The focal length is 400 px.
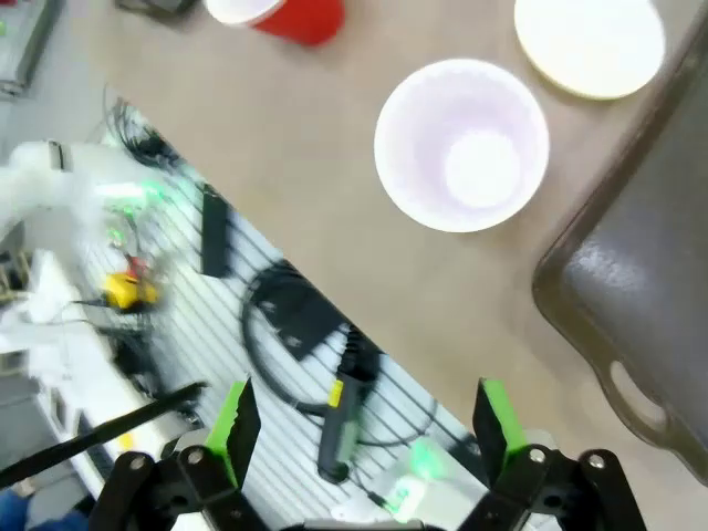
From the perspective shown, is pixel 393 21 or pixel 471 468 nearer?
pixel 393 21

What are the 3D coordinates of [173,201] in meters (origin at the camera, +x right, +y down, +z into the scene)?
(-0.331, -0.129, 0.655)

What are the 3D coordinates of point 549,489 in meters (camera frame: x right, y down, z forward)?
(0.049, 0.056, 0.086)

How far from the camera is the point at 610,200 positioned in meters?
0.263

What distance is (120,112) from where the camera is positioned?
2.119ft

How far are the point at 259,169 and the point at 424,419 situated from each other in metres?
0.376

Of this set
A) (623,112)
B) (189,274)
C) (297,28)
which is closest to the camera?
(623,112)

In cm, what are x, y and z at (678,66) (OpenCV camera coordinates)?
(23.9, -15.5, 20.2)

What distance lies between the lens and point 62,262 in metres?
0.870

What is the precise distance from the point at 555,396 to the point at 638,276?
121mm

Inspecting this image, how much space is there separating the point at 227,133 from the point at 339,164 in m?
0.144

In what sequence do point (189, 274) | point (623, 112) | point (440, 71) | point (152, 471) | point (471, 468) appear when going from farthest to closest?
point (189, 274)
point (471, 468)
point (623, 112)
point (440, 71)
point (152, 471)

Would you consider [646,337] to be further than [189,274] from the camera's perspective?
No

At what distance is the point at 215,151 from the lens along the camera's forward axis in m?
0.415

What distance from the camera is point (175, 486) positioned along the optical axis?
3.39 inches

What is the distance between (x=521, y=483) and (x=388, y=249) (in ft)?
0.910

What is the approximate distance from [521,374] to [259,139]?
13.17 inches

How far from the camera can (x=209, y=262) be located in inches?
23.97

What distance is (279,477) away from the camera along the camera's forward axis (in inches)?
25.15

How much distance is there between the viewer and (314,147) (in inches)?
14.33

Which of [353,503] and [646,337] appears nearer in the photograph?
[646,337]

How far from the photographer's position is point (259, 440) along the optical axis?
64.7 cm

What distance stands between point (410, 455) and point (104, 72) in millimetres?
749
